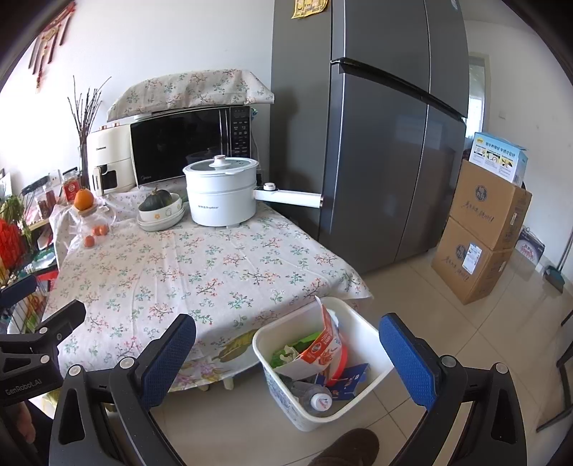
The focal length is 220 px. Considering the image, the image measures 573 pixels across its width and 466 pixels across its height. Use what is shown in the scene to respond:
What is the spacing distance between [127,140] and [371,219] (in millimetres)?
1004

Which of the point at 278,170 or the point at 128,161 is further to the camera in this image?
the point at 278,170

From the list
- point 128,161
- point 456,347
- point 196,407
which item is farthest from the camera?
point 128,161

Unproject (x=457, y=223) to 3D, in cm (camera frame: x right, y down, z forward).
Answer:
(80.1, -13.5, 81.4)

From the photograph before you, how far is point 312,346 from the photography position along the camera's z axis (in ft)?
1.23

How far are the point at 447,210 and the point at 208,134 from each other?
48.14 inches

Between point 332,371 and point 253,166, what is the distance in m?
0.57

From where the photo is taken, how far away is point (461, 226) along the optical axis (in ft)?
2.59

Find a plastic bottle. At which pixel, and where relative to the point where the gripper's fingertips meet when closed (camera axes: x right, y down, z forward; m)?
(316,397), offset (0.044, 0.197, 0.169)

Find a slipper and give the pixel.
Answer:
[350, 448]

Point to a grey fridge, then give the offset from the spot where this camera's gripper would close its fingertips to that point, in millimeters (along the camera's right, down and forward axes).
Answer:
(375,143), offset (271, -371, 456)

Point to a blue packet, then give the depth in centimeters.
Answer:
[349,374], 43.9 centimeters

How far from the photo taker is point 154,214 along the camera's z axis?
57.2 cm

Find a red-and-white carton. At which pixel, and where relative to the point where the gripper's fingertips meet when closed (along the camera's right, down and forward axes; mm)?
(319,347), offset (58, 144, 260)

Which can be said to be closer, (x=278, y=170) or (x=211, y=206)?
(x=211, y=206)

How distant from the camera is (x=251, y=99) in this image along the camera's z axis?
61.8 cm

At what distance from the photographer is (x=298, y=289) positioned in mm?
432

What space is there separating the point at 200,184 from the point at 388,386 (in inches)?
31.43

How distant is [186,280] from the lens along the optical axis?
1.444ft

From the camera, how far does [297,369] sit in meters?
0.40

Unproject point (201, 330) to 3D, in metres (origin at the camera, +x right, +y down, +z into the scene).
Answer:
(-0.146, 0.132, 0.338)

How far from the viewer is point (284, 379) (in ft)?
1.39

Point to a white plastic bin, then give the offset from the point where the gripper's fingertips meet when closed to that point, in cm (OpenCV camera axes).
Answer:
(372, 362), offset (18.5, 20.6, 28.9)
